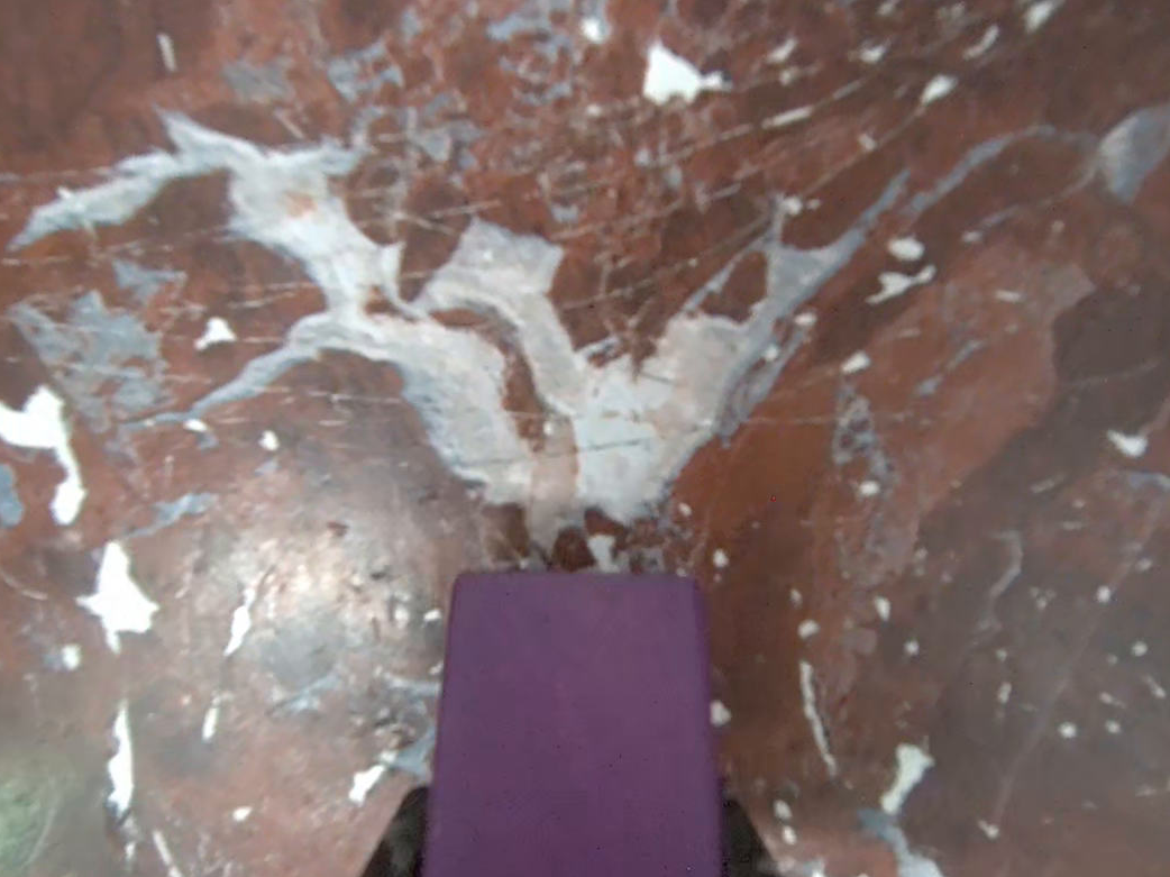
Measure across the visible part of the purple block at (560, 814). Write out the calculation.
Actual size ≈ 3.0 cm
Edges: (428, 813), (719, 817)
Apparent size = √((719 − 428)² + (817 − 813)²) = 291 px
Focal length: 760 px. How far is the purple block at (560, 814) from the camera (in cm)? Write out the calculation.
Distance = focal length × actual size ÷ apparent size = 760 × 3.0 ÷ 291 = 7.8 cm
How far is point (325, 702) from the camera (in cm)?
10.5
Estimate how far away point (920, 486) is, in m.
0.094
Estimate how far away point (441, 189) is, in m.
0.088
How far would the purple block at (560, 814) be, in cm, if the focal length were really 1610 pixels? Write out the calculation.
Distance = focal length × actual size ÷ apparent size = 1610 × 3.0 ÷ 291 = 16.6 cm
